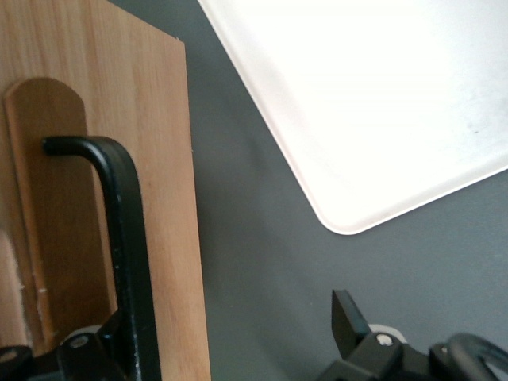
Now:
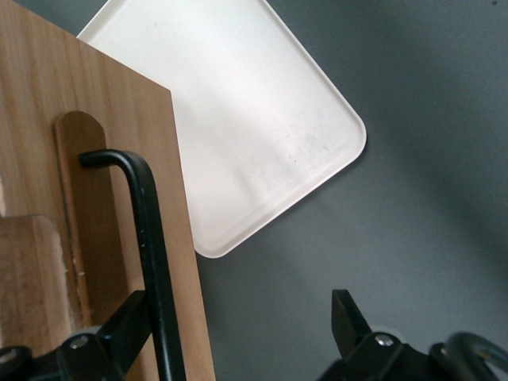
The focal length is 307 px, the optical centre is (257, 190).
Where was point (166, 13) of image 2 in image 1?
out of view
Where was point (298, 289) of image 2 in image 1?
[444, 282]
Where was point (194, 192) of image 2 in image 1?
[330, 155]
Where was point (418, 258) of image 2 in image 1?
out of view
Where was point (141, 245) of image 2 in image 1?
moved
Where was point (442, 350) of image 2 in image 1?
on the gripper
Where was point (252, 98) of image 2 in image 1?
[431, 43]
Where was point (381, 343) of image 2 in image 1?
on the gripper
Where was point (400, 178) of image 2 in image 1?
out of view
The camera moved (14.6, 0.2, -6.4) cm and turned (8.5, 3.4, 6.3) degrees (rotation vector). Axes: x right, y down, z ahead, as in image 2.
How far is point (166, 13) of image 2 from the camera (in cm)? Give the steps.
In image 1: out of view, so can't triangulate
Depth by eye ~ 41.5 cm
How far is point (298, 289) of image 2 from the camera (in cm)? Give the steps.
In image 1: (444, 282)
Lens distortion: small
Without the rotation = (444, 282) rotated by (-8.5, -3.4, -6.3) degrees = (440, 309)
Parallax in x = 440 - 298 = 142 px
Pixels from centre = 440 - 257 = 183 px
Depth = (focal length * move right - pixels from centre * move ahead) / parallax = (307 * 14.6 - 183 * (-6.4)) / 142 = (4482.2 - (-1171.2)) / 142 = 5653.4 / 142 = 39.8 cm
